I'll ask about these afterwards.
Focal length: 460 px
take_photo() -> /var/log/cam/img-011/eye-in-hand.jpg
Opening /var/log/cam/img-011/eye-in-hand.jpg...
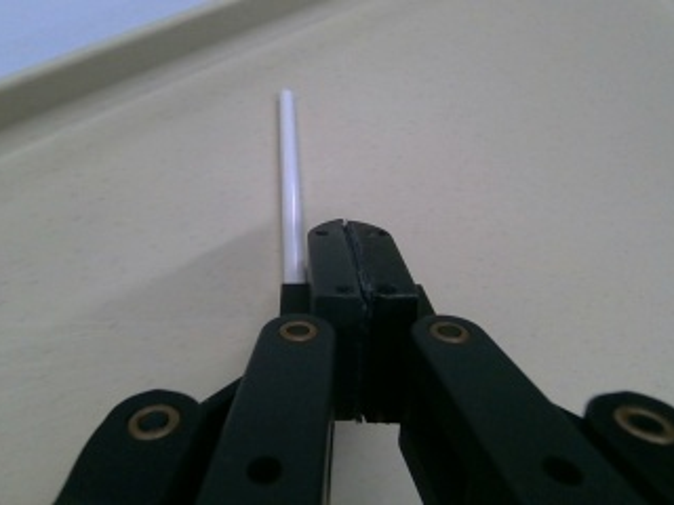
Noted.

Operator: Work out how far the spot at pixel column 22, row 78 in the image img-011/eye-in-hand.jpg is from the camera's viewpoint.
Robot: approximately 3.8 inches
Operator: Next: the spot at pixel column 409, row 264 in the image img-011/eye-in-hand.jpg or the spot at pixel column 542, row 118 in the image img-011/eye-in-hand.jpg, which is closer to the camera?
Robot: the spot at pixel column 409, row 264 in the image img-011/eye-in-hand.jpg
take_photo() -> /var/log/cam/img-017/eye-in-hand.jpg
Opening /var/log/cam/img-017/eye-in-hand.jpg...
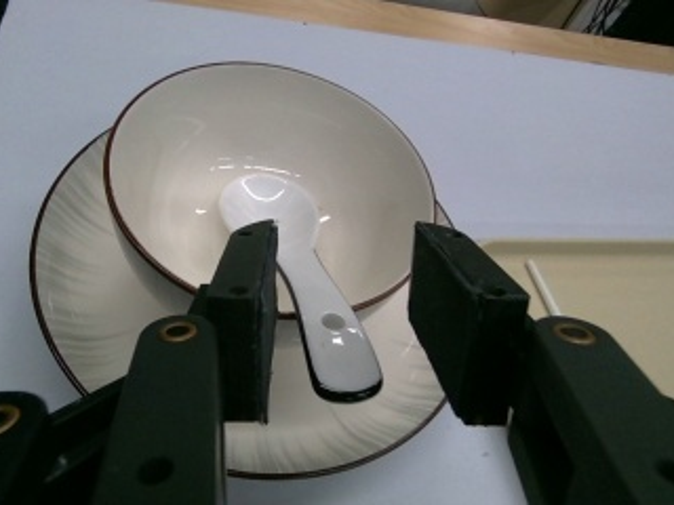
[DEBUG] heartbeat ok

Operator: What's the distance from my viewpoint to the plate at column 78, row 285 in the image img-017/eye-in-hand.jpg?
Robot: approximately 6.5 inches
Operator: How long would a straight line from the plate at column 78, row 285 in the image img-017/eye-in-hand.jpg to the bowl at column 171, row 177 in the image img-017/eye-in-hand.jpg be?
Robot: approximately 2.2 inches
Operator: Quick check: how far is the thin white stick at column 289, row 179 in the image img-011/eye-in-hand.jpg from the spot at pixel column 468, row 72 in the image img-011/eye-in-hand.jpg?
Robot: approximately 2.9 inches
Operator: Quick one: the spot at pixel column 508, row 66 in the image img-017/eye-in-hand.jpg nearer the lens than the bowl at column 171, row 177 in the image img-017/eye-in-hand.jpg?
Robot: no
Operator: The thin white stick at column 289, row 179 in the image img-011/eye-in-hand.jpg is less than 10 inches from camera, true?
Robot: yes
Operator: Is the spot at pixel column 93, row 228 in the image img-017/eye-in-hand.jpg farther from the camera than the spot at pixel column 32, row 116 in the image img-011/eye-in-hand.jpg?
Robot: yes
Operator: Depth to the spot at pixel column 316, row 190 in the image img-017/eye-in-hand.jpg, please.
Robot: approximately 8.1 inches
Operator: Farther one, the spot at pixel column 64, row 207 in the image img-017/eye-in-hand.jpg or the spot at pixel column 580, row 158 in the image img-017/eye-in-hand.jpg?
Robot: the spot at pixel column 580, row 158 in the image img-017/eye-in-hand.jpg
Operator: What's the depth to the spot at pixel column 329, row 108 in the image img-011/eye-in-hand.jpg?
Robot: approximately 5.1 inches
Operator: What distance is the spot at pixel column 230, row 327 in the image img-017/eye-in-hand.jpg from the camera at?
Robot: approximately 3.0 inches
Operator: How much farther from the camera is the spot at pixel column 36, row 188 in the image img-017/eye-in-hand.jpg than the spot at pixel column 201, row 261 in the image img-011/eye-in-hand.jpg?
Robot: 3.9 inches
